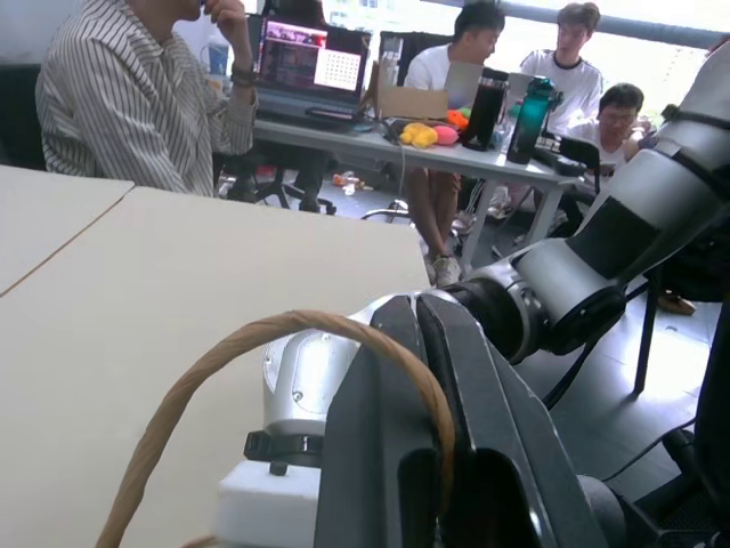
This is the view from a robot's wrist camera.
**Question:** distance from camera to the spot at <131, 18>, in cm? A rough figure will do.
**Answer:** About 83 centimetres

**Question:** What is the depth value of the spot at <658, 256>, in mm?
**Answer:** About 296 millimetres

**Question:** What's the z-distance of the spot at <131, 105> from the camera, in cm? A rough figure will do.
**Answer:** About 83 centimetres

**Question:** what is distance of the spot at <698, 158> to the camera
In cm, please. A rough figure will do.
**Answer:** About 27 centimetres

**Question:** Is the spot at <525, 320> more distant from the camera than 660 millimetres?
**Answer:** No

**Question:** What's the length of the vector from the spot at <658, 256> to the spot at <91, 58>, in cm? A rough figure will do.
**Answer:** About 91 centimetres

